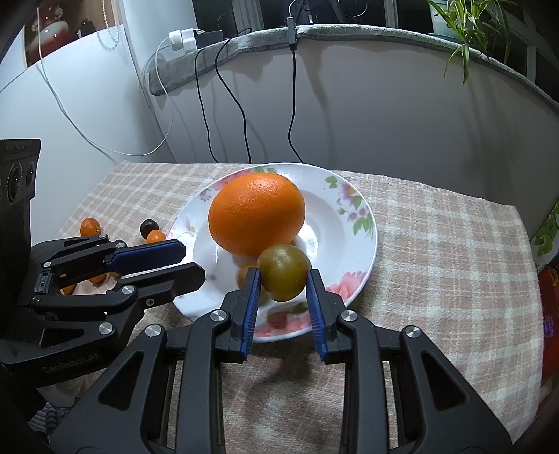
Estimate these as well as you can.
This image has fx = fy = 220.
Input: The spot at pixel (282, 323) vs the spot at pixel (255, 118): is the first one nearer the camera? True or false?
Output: true
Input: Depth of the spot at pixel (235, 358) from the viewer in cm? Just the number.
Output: 6.5
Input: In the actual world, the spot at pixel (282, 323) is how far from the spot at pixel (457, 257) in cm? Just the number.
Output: 17.0
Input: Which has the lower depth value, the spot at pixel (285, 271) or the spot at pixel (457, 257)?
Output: spot at pixel (285, 271)
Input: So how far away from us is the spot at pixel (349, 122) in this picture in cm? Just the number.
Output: 36.7
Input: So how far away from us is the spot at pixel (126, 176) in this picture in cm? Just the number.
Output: 36.7
